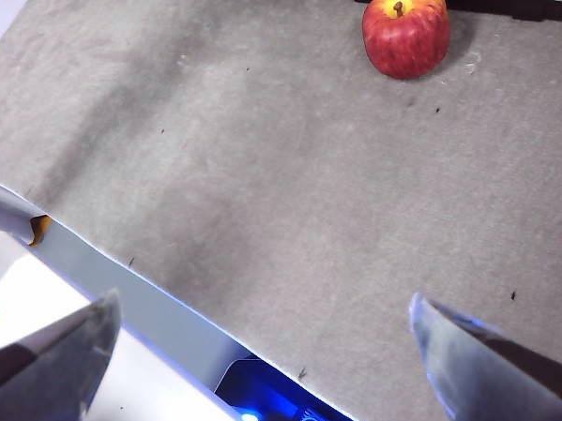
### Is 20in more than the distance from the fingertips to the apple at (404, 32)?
Yes.

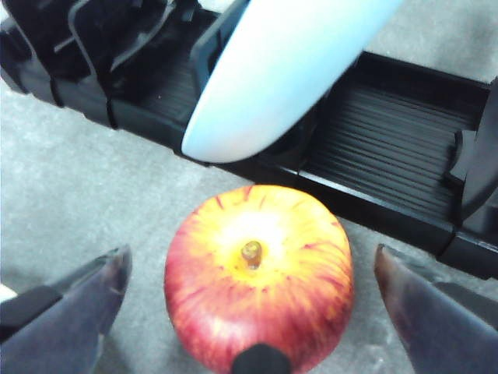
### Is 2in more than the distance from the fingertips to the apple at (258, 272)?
Yes.

